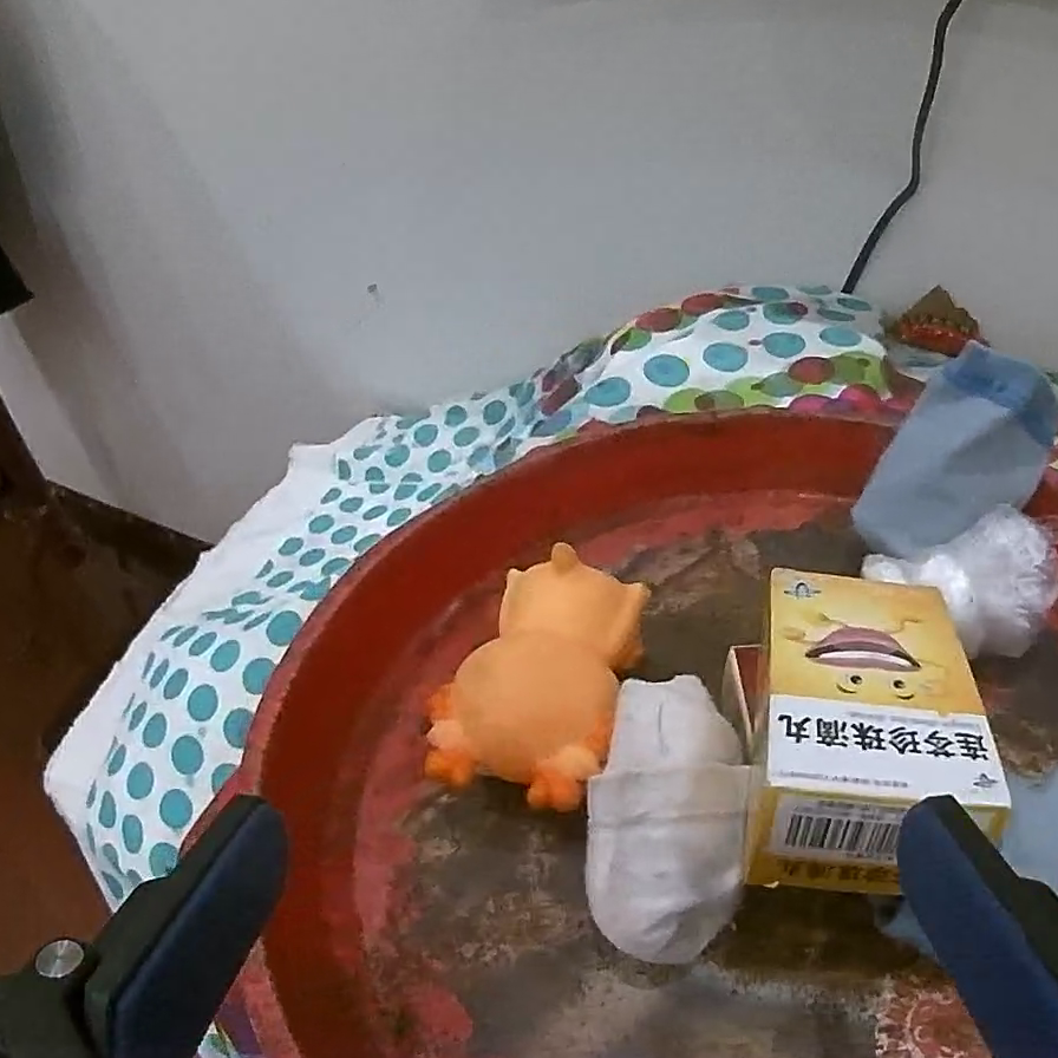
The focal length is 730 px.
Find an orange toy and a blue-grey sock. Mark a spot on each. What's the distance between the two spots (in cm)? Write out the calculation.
Orange toy: at (526, 709), depth: about 19.8 cm
Blue-grey sock: at (972, 448), depth: about 23.7 cm
Gap in the image plane: about 17.8 cm
Depth gap = 23.7 - 19.8 = 3.9 cm
Distance = sqrt(gap in the image plane^2 + depth gap^2) = sqrt(17.8^2 + 3.9^2) = 18.2 cm
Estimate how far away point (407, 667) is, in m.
0.267
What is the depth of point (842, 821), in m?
0.127
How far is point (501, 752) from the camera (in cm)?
19.8
